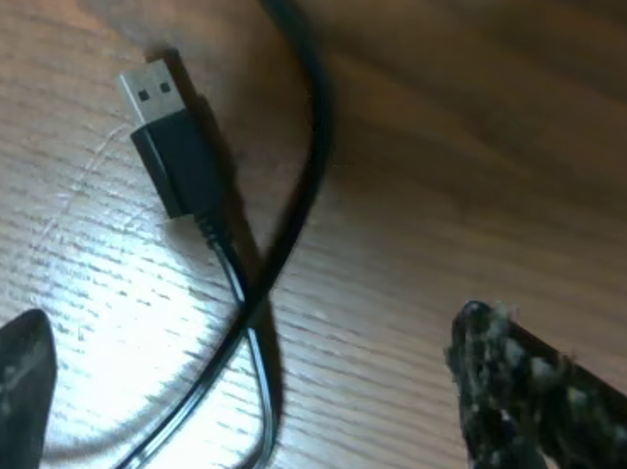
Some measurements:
Would light from a torch held at the wood grain have to travel left or right across the picture to reach the USB plug?
Left.
A puck slides from the USB plug horizontally toward the right border of the image. Will it go over the image's central vertical line?
Yes.
To grab the wood grain, should the gripper head right or left in the camera's view?
Right.
